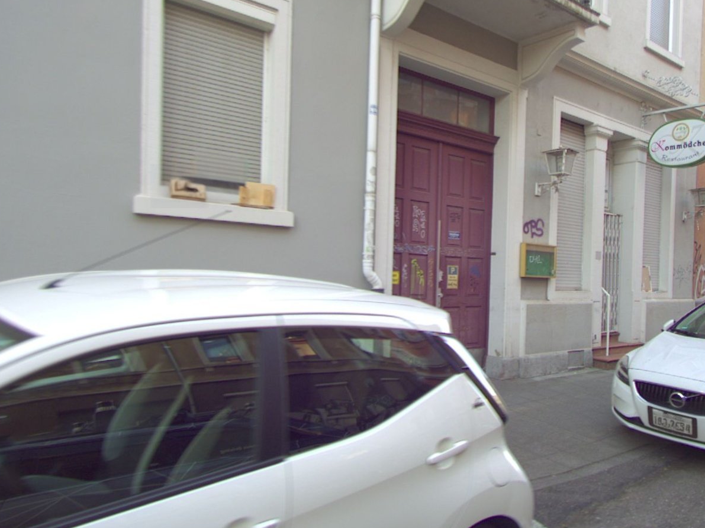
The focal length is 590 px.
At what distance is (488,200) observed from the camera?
317 inches

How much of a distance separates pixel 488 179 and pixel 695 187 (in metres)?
5.27

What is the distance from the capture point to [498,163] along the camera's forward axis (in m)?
7.99

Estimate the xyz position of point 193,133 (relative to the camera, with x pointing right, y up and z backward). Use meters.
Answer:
(-1.41, 1.12, -5.41)

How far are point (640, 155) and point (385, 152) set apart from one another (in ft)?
18.8

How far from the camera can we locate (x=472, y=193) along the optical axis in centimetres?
787

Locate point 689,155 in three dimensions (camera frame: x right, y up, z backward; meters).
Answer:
(5.50, 1.71, -9.30)

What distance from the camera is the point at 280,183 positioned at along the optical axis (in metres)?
5.77

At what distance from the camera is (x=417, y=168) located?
726 cm

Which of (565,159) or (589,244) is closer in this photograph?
(565,159)

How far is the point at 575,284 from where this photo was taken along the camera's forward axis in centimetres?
907

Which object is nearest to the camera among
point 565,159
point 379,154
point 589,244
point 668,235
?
point 379,154

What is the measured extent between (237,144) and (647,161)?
759 cm

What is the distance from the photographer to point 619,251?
10.1 metres

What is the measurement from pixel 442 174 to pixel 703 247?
714 centimetres

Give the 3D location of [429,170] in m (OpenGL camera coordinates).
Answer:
(0.98, 1.13, -7.41)

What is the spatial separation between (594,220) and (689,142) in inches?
89.6

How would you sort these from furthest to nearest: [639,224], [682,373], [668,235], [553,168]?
[668,235], [639,224], [553,168], [682,373]

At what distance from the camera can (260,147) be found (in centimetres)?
584

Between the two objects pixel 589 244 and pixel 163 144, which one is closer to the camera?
pixel 163 144

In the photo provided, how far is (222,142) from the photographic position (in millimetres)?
5609

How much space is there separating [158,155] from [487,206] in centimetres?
457

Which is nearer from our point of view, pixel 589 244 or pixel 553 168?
pixel 553 168
